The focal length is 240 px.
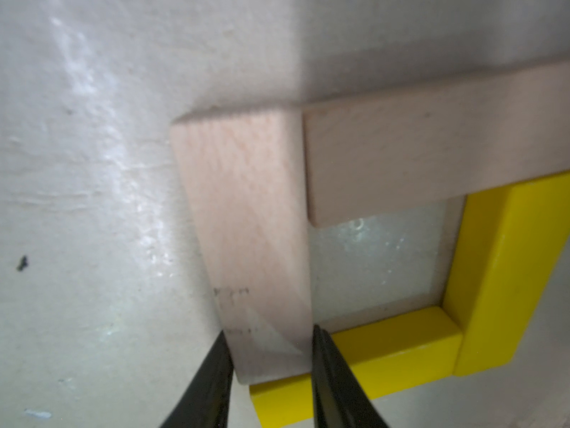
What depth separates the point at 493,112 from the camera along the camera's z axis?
0.214 feet

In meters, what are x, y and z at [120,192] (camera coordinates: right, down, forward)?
(-0.047, -0.006, 0.066)

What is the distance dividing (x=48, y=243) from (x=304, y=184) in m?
0.077

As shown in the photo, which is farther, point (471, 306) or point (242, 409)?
point (242, 409)

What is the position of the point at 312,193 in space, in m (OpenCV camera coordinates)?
(0.007, -0.005, 0.064)

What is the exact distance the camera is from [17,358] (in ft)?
0.268

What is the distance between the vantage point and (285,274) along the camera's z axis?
7.0 cm

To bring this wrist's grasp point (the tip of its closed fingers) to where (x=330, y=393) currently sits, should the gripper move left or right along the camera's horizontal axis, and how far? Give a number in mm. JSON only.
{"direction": "right", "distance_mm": 17}

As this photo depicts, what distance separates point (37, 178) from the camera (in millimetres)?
60

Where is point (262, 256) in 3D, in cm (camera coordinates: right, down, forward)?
(-0.7, 1.1, 6.6)

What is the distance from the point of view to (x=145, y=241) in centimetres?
7.3

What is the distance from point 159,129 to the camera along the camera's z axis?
6.1 cm

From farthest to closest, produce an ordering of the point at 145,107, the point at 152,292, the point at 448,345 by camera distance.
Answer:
the point at 448,345
the point at 152,292
the point at 145,107

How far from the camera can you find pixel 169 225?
0.073 meters

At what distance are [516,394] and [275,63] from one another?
0.819ft

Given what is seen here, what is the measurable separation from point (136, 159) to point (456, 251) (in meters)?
0.117

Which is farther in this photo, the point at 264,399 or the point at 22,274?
the point at 264,399

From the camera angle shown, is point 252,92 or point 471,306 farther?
point 471,306

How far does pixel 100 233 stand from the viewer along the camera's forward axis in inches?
2.73

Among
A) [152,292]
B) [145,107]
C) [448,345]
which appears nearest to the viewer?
[145,107]

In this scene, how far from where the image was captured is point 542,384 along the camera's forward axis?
6.89 inches

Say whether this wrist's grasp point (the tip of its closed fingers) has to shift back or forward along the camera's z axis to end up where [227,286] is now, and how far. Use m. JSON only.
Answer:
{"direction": "back", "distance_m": 0.026}

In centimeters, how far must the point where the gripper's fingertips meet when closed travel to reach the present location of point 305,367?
1.3

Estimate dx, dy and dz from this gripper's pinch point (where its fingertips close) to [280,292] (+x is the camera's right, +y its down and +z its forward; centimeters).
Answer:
(0.3, -2.8, -2.3)

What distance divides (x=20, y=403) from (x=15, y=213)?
0.082 meters

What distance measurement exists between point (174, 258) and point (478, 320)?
11.7 centimetres

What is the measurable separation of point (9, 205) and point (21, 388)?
0.075 metres
